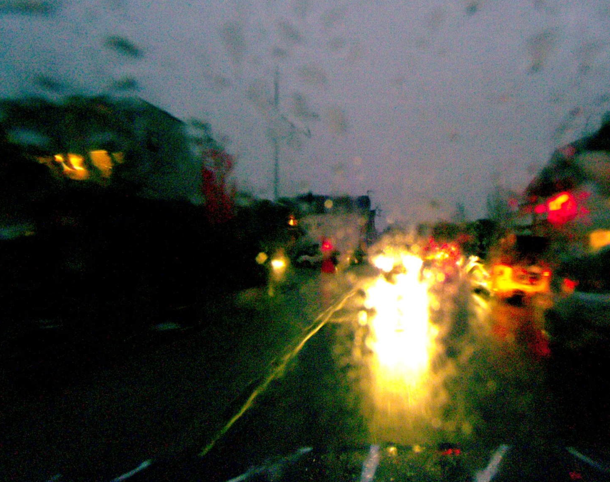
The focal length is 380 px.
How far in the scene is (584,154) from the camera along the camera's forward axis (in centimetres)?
2669

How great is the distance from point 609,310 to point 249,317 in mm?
8674

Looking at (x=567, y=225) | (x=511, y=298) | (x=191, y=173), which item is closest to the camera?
(x=511, y=298)

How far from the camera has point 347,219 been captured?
4795 cm

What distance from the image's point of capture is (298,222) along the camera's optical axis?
4999cm

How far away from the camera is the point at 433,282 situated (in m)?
18.5

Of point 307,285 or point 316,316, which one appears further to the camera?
point 307,285

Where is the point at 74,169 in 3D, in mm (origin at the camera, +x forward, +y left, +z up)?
(13248, 6840, 2139)

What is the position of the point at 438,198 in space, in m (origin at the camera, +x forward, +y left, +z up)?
(46.32, -16.94, 5.39)

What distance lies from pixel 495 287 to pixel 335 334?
6.28 metres

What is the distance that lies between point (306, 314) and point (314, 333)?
88.2 inches

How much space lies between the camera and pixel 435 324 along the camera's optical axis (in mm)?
8197

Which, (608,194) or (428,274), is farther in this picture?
(428,274)

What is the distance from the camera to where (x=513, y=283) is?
11.0 meters

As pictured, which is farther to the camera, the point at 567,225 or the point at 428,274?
the point at 428,274

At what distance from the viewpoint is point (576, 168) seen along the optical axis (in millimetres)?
25879

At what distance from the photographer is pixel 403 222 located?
5338 centimetres

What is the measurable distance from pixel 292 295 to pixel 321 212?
34.1 metres

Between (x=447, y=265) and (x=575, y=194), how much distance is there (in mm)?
28425

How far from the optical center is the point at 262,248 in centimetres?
1206

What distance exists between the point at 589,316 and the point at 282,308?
320 inches

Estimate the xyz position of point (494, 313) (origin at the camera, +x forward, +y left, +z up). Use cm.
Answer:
(943, -505, -194)

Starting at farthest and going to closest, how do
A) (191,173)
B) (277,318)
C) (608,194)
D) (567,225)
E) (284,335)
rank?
(191,173) > (567,225) > (608,194) > (277,318) > (284,335)
